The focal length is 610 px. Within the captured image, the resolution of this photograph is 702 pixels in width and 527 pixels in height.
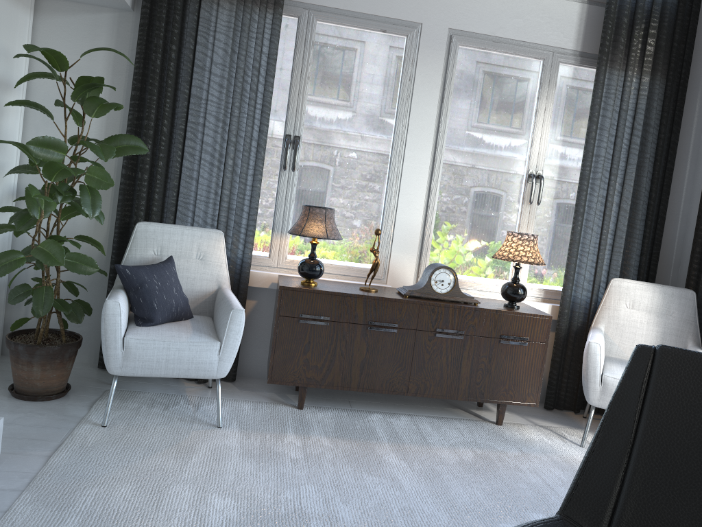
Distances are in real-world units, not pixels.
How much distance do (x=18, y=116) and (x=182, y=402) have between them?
1.68m

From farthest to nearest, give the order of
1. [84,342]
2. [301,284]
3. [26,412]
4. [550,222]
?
[550,222] > [84,342] > [301,284] > [26,412]

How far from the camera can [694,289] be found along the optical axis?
3.39 meters

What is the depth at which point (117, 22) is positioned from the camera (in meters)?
3.18

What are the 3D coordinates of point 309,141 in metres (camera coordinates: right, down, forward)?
(-0.23, -0.54, 3.38)

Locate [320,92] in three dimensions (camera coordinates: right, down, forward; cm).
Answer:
(-17, -81, 337)

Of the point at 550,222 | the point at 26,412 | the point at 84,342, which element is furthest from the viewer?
the point at 550,222

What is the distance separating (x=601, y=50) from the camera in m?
3.40

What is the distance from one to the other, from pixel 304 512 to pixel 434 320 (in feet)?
4.11

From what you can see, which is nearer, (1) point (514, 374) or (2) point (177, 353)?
(2) point (177, 353)

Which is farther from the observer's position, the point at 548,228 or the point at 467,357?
the point at 548,228

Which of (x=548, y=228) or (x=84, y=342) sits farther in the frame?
(x=548, y=228)

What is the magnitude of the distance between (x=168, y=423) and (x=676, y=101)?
3250 millimetres

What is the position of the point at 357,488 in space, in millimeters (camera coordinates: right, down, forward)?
(24, 922, 2244)

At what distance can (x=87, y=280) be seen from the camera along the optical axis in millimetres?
3265

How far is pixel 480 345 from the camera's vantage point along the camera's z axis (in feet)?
10.1

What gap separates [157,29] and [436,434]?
2.43 meters

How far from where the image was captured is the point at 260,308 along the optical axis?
11.2 ft

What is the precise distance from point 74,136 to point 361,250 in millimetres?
1587

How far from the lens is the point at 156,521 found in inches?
73.6

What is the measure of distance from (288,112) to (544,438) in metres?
2.16

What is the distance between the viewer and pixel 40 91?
3.16m

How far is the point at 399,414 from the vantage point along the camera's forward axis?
3.13 meters
